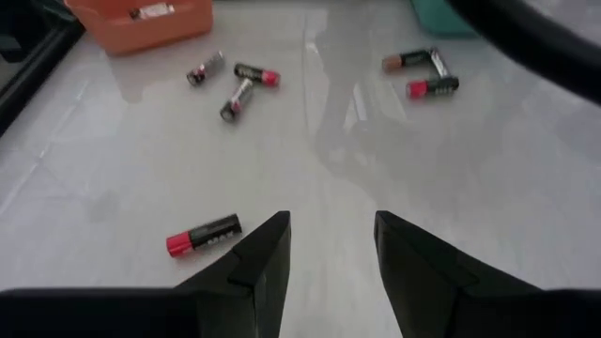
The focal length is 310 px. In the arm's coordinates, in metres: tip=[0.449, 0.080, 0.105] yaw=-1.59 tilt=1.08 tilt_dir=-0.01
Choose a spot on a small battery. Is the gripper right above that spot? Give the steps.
Small battery: pixel (218, 230)
Spot straight below the gripper: (325, 312)
Gap right in the picture ≈ -0.070 m
Gap up in the picture ≈ 0.049 m
Picture right, in the arm's axes = (cos(yaw), sin(yaw)) = (cos(-1.59), sin(-1.59)) = (-0.019, -1.000)
Picture up, in the arm's axes = (-sin(yaw), cos(yaw)) = (1.000, -0.019)
Move = gap right · picture right + gap up · picture up = -0.070 · (-0.019, -1.000) + 0.049 · (1.000, -0.019) = (0.050, 0.069) m
Target = tip + move = (0.449, 0.080) + (0.050, 0.069) = (0.499, 0.149) m
Length of the move = √(0.050² + 0.069²) = 0.085 m
Lined up (within 0.02 m)? 0.085 ≥ 0.02, so no
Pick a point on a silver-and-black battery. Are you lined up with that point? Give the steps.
Silver-and-black battery: pixel (232, 108)
Spot straight below the gripper: (325, 312)
Gap right in the picture ≈ -0.076 m
Gap up in the picture ≈ 0.173 m
Picture right, in the arm's axes = (cos(yaw), sin(yaw)) = (cos(-1.59), sin(-1.59)) = (-0.019, -1.000)
Picture up, in the arm's axes = (-sin(yaw), cos(yaw)) = (1.000, -0.019)
Move = gap right · picture right + gap up · picture up = -0.076 · (-0.019, -1.000) + 0.173 · (1.000, -0.019) = (0.174, 0.073) m
Target = tip + move = (0.449, 0.080) + (0.174, 0.073) = (0.623, 0.153) m
Length of the move = √(0.174² + 0.073²) = 0.189 m
Lined up (within 0.02 m)? 0.189 ≥ 0.02, so no
